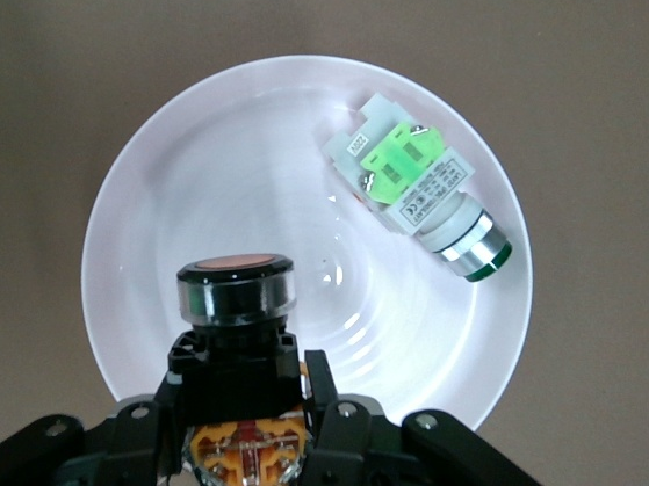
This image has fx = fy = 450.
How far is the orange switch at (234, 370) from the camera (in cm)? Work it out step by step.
Real size ≈ 3.4 cm
Opposite edges: (181, 375), (300, 365)
Size in pixels = sqrt((300 - 181)^2 + (375 - 365)^2) = 119 px
Depth = focal length * real size / size in pixels = 450 * 3.4 / 119 = 12.9 cm
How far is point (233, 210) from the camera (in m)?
0.199
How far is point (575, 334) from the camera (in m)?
0.202
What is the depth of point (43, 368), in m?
0.204
